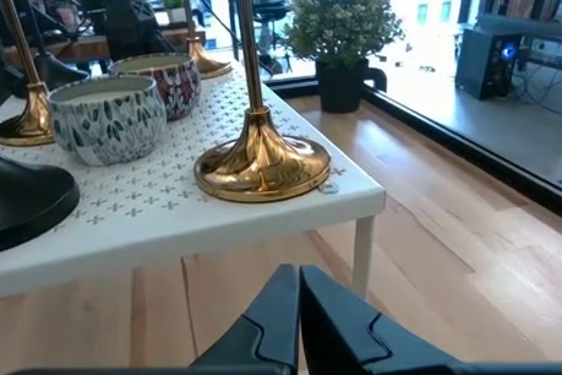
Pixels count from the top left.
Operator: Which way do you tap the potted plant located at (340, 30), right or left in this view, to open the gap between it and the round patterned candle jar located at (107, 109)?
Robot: right
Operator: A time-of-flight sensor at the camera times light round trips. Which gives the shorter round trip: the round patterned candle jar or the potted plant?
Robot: the round patterned candle jar
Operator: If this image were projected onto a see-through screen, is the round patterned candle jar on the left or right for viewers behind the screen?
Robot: right
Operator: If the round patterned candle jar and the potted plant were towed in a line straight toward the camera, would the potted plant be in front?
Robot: no
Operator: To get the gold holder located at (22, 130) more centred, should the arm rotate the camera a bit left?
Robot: yes
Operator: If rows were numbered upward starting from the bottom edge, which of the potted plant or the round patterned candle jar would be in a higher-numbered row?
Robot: the potted plant
